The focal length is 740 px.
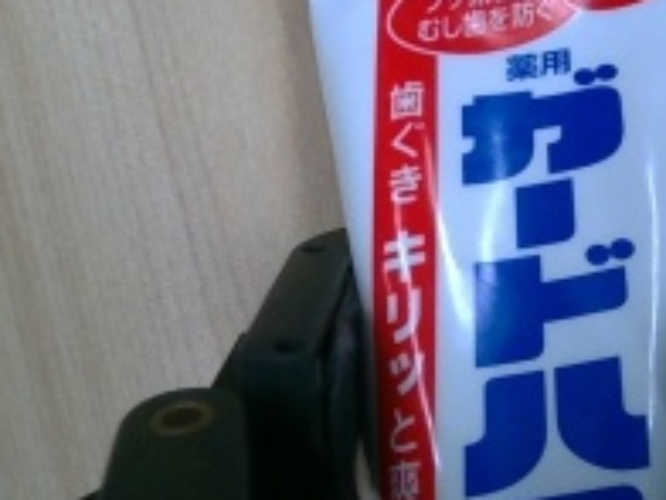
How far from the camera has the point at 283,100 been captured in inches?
4.54

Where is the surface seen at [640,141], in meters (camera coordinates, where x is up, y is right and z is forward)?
(0.011, 0.032, 0.073)

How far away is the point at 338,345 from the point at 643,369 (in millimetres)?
31

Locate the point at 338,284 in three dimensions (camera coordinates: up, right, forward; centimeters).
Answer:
(-0.4, 0.1, 8.1)

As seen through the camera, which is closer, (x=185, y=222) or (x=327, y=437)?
(x=327, y=437)

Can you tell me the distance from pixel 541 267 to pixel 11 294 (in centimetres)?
8.2

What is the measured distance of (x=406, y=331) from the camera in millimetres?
77

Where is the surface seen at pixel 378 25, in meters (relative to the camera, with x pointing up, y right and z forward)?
(0.024, 0.005, 0.079)

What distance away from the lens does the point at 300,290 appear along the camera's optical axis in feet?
0.26

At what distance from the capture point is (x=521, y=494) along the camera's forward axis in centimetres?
7.2

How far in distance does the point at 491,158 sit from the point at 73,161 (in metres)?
0.07

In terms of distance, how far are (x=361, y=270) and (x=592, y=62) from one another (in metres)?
0.03

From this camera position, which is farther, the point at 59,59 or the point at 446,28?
the point at 59,59

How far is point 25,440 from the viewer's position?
0.12 meters

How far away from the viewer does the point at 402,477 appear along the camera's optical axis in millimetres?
75

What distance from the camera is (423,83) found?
3.04 inches

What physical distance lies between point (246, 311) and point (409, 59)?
0.167 feet

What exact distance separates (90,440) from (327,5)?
7.3cm

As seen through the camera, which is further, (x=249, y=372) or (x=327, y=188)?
(x=327, y=188)

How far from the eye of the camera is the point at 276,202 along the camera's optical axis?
0.375 ft

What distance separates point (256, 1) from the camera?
0.12 meters
